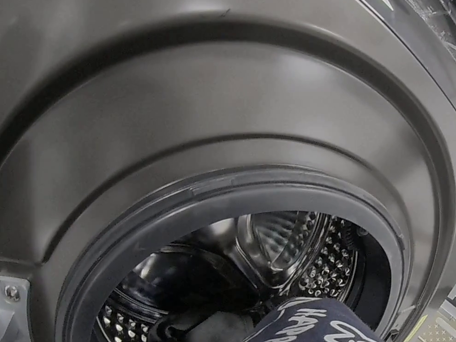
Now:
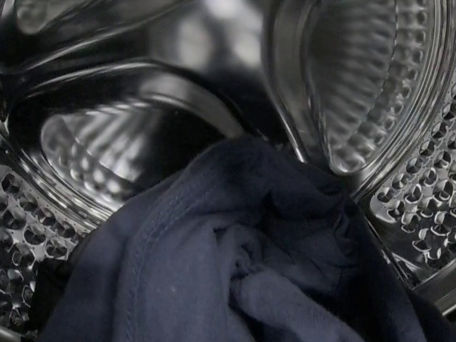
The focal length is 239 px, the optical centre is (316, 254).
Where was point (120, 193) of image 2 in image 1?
[153, 294]
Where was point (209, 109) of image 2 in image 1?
[209, 254]
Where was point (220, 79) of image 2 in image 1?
[214, 242]
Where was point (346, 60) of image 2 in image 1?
[272, 222]
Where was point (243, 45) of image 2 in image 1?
[224, 227]
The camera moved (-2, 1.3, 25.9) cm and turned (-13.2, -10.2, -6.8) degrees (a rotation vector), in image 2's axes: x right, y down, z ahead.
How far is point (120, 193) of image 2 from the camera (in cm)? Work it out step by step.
In image 1: (153, 294)
Lens distortion: too large to triangulate
Depth by eye ≈ 23.6 cm
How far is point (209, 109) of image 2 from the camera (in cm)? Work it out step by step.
In image 1: (209, 254)
Lens distortion: too large to triangulate
Depth by eye ≈ 18.7 cm
